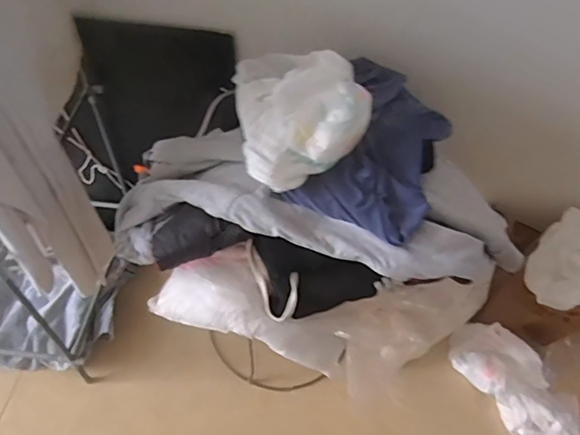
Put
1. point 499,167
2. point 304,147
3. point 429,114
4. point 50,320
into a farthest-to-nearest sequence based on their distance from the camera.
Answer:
point 50,320
point 499,167
point 429,114
point 304,147

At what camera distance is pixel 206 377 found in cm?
115.8

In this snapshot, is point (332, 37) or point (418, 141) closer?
point (418, 141)

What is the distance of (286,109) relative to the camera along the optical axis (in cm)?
66.9

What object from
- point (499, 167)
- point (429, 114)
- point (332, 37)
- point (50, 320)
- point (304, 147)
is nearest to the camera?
point (304, 147)

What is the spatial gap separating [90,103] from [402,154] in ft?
2.153

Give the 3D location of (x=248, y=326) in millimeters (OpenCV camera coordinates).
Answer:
(-63, 166, 775)

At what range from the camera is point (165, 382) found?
3.794ft

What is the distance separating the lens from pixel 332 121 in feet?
2.211

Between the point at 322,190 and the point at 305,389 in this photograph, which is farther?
the point at 305,389

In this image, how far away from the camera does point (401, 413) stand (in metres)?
1.113

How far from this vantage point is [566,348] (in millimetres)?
1183

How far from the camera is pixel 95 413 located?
1124mm

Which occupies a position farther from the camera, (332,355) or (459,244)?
(332,355)

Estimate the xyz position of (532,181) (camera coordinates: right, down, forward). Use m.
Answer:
(0.501, -0.074, 1.048)

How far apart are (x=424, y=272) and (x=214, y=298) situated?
317mm

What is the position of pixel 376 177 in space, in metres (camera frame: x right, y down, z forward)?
(0.120, -0.056, 0.705)

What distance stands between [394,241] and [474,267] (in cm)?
14.3

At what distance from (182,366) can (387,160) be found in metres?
0.726

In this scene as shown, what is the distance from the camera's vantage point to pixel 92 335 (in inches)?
46.31

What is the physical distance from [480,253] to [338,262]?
203 millimetres

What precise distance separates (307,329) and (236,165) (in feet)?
0.892

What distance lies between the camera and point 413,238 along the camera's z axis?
69.1cm
